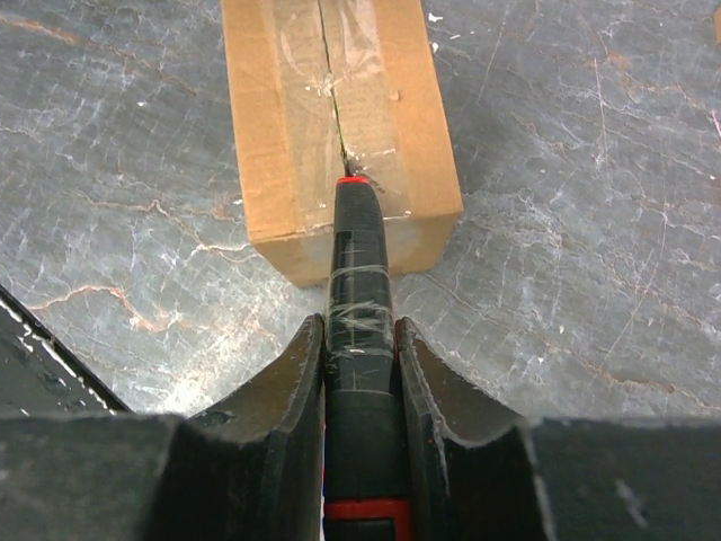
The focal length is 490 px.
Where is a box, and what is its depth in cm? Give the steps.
Position in the image: (332, 78)
Edge pixels: (236, 146), (445, 120)
Size in the image = √((445 − 236)² + (146 − 120)²) = 211 px
Real size ≈ 9.5 cm
Depth = focal length × real size / size in the image = 490 × 9.5 / 211 = 22.1 cm
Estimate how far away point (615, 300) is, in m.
0.317
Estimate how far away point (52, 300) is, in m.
0.332
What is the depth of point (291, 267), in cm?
26.1
